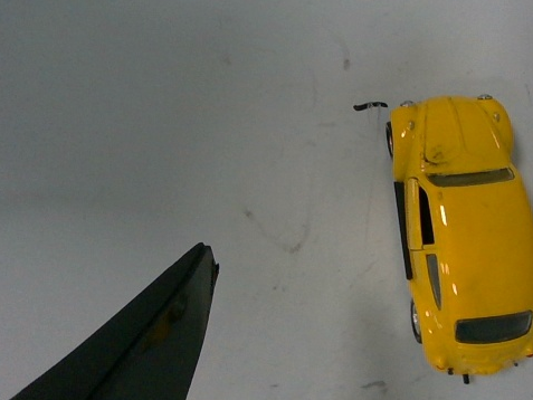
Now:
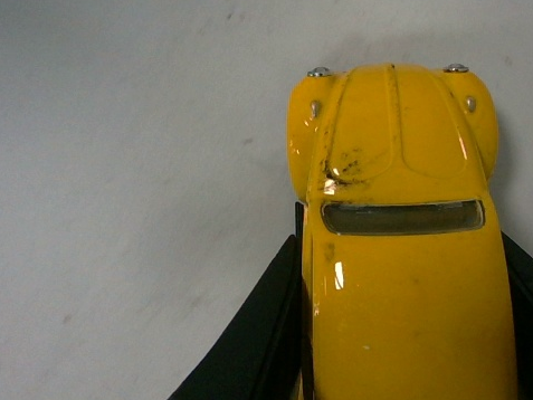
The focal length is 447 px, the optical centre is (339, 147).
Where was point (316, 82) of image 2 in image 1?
moved
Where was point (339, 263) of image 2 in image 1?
moved
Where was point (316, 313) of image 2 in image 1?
moved
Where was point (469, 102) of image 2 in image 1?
moved
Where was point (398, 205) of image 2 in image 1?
moved
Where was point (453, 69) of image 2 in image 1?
moved
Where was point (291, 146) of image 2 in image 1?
moved
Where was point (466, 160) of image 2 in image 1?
moved
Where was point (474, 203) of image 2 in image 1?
moved
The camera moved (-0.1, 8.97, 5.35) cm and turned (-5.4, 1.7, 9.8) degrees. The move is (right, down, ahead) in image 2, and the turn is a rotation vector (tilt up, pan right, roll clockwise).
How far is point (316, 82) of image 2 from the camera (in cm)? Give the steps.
Same point in image 1: it moved, so can't triangulate
Estimated depth ≈ 9.9 cm
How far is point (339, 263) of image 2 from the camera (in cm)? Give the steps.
Same point in image 1: it moved, so can't triangulate
Estimated depth ≈ 7.7 cm
